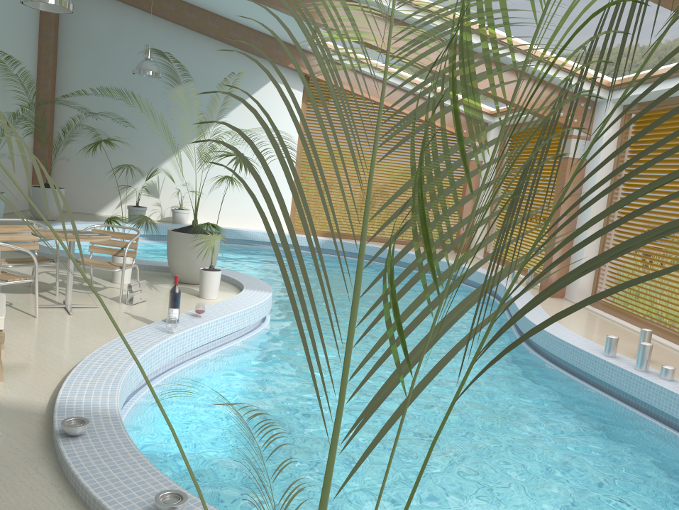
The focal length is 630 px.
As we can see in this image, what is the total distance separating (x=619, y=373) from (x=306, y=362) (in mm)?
2954

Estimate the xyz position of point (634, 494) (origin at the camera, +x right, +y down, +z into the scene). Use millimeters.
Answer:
(1914, 1549, 4093)

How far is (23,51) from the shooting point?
1265 cm

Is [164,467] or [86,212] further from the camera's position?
[86,212]

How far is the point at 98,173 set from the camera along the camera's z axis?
14151mm

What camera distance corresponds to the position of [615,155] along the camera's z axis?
544mm

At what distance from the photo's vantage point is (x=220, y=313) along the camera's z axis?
6187mm

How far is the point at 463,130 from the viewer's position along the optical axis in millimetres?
14495

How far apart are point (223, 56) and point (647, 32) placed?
11.4m

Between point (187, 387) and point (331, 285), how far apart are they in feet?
17.7

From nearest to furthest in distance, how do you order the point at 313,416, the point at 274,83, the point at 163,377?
the point at 274,83, the point at 313,416, the point at 163,377

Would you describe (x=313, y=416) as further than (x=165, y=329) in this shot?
No

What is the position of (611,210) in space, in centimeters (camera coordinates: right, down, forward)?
(22, -4, 52)

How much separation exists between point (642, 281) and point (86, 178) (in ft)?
49.2

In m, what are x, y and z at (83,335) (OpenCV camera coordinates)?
(-2.14, 0.67, 5.23)

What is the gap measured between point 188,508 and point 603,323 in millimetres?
7001

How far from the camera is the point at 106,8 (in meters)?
13.7

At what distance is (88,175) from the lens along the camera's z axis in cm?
1413

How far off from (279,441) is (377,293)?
589 centimetres

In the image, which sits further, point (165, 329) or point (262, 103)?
point (262, 103)

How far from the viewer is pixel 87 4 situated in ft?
44.7

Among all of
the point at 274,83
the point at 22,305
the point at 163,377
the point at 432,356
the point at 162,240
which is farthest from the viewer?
the point at 162,240

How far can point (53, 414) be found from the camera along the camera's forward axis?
3494mm
